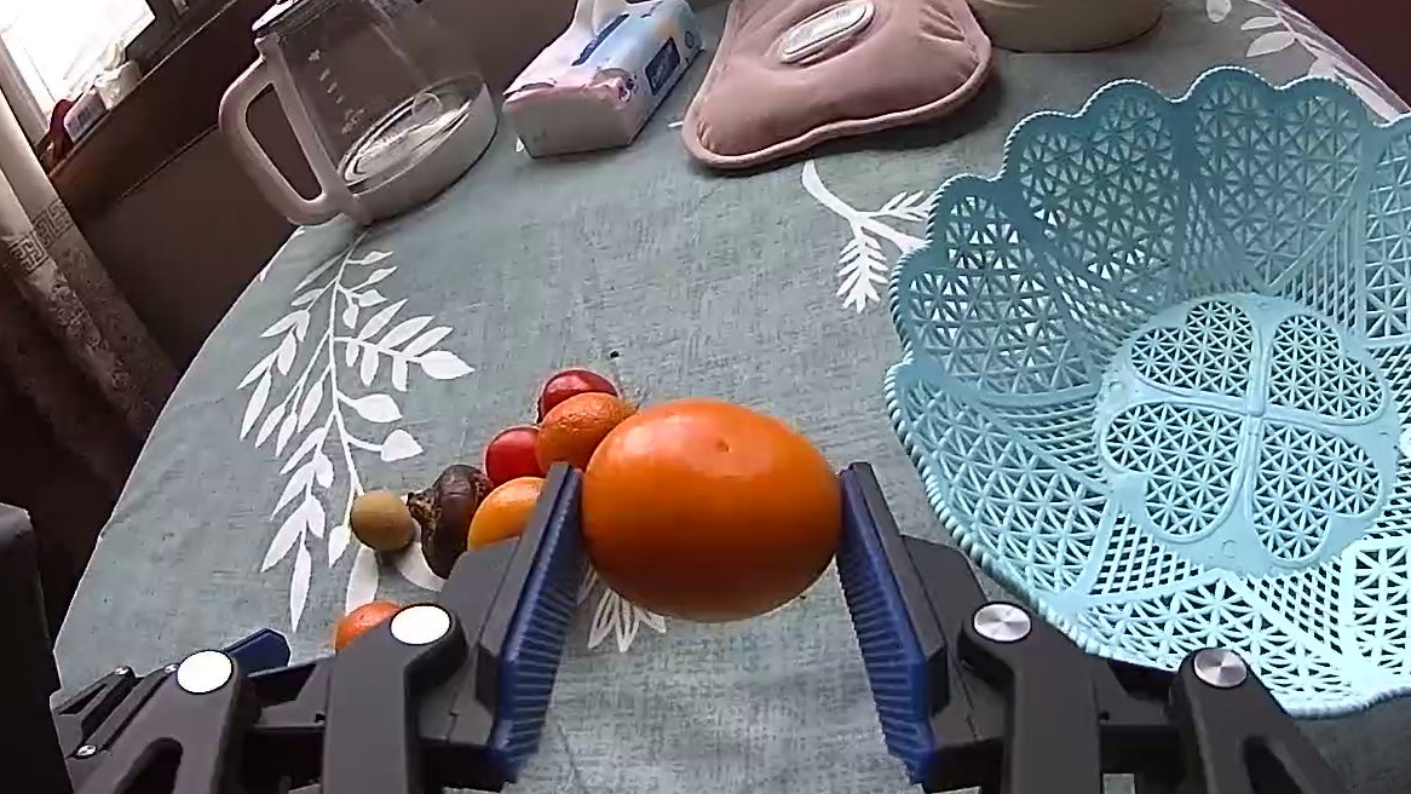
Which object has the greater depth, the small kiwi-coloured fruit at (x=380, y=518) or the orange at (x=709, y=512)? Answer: the small kiwi-coloured fruit
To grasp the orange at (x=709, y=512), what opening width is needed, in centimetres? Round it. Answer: 4cm
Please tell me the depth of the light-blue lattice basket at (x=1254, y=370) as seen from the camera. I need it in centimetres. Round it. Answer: 18cm
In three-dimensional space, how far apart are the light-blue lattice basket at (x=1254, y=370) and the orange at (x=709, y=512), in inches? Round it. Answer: 7in
